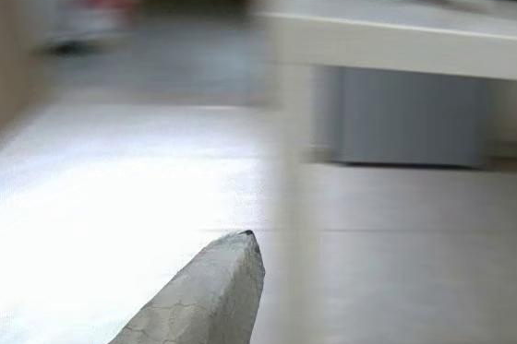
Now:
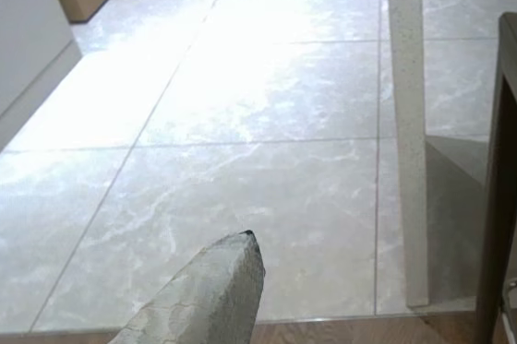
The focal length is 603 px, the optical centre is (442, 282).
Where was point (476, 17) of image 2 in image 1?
[375, 206]
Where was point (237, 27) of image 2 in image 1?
[120, 207]
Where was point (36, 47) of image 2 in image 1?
out of view
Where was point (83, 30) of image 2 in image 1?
out of view
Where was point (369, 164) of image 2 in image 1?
out of view
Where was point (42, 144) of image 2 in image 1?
out of view
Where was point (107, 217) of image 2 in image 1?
out of view
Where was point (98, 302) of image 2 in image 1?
out of view
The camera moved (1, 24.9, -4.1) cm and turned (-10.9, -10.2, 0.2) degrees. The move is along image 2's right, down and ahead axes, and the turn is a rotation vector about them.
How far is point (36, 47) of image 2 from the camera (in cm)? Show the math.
In image 1: out of view, so can't triangulate
Depth ~ 158.3 cm
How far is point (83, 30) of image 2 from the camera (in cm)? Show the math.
In image 1: out of view, so can't triangulate
Depth ~ 194.9 cm
